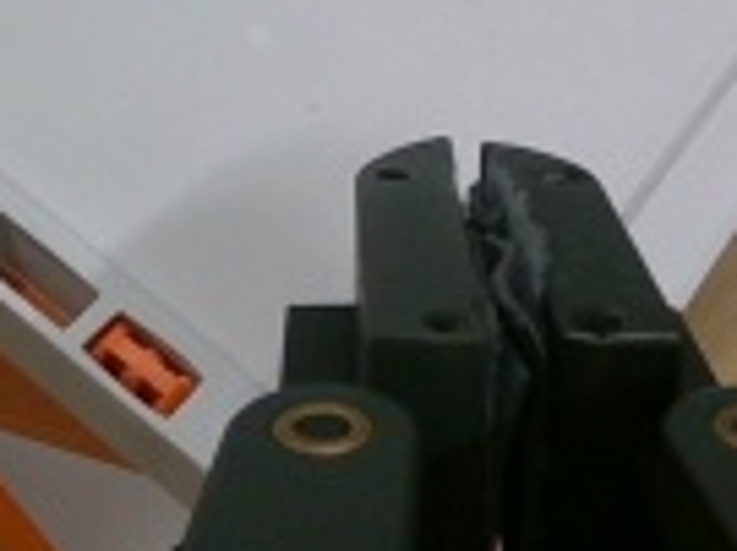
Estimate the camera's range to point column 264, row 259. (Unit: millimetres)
It's about 98mm away.
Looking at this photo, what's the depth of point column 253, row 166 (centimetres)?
I'd say 10.8cm.
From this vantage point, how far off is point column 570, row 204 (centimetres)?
That's 9.0cm.
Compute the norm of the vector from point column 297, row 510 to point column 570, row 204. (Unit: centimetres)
Best guess: 3.7cm.
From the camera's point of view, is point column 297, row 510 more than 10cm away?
no
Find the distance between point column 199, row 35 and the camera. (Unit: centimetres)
11.6cm.
